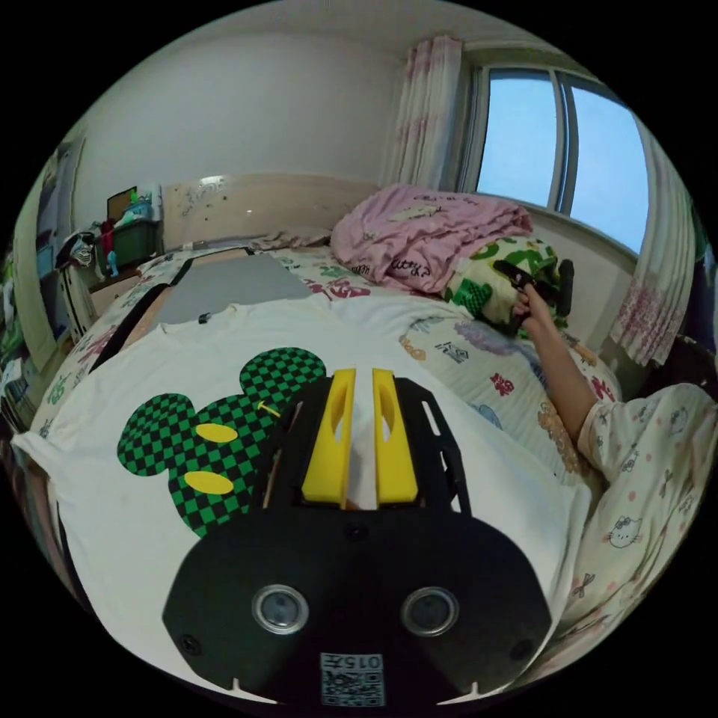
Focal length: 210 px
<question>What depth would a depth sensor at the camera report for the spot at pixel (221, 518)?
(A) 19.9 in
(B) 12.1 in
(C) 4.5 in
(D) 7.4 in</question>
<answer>(D) 7.4 in</answer>
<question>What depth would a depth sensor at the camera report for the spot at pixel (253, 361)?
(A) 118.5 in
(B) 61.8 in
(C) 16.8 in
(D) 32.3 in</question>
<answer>(C) 16.8 in</answer>
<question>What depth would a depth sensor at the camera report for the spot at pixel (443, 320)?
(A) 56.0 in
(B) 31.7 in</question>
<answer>(B) 31.7 in</answer>
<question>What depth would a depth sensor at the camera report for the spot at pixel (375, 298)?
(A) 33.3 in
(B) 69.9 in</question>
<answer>(A) 33.3 in</answer>
